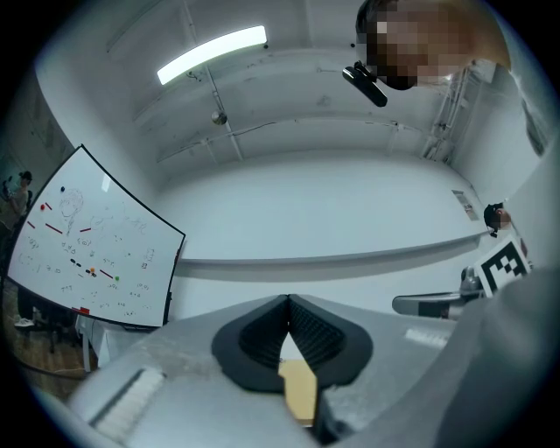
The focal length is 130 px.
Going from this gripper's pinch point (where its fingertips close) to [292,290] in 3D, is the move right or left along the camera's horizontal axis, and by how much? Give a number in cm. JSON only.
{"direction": "right", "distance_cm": 6.8}

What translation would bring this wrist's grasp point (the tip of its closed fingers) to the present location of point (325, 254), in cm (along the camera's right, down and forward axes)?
(30.2, 14.8, 79.6)

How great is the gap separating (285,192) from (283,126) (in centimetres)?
96.6

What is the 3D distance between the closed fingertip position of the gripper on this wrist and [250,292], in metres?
1.023

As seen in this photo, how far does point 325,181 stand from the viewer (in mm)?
1316

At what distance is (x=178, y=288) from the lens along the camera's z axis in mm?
1050

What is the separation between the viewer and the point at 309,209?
1.144m

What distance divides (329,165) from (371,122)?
2.969ft

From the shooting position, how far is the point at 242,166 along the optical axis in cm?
171.5

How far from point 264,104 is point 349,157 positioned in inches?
52.57

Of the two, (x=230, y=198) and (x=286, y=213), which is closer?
(x=286, y=213)

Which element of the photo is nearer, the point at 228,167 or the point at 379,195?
the point at 379,195

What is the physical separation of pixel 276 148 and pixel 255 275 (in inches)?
65.74

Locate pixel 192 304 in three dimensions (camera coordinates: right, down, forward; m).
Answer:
(-0.828, 0.714, 0.959)

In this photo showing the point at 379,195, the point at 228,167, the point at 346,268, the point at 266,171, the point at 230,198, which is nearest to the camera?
the point at 346,268

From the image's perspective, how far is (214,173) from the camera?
5.757 ft

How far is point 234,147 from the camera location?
5.443ft

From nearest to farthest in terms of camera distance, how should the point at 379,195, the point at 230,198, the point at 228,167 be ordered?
the point at 379,195
the point at 230,198
the point at 228,167

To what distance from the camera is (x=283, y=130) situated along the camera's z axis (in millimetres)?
1506

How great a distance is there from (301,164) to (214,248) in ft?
4.420

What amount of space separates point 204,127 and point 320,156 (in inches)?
70.05

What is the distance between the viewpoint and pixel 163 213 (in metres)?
1.479

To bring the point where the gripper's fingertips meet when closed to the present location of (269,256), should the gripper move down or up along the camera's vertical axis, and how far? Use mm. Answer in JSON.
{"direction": "down", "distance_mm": 174}

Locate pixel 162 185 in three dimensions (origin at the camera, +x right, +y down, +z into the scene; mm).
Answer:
(-2267, -777, 1909)

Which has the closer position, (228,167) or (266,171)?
(266,171)

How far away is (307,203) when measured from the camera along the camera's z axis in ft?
3.884

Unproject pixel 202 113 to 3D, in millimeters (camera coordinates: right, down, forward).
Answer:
(-1142, -1614, 1358)
